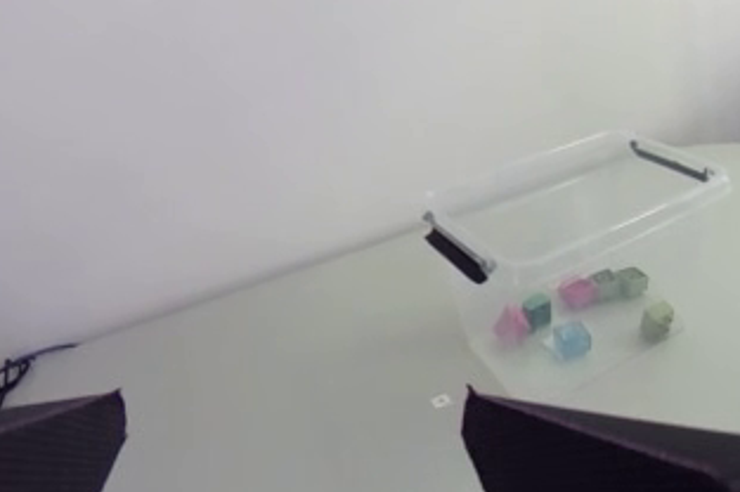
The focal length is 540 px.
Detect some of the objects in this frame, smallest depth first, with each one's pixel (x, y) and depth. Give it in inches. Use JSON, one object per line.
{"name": "small colored cube", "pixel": [575, 294], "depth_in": 15.5}
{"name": "small colored cube", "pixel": [537, 308], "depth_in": 15.8}
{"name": "small colored cube", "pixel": [573, 339], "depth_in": 17.6}
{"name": "small colored cube", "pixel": [511, 327], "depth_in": 17.7}
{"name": "small colored cube", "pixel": [658, 318], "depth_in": 17.9}
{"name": "clear plastic container", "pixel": [613, 202], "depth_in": 21.7}

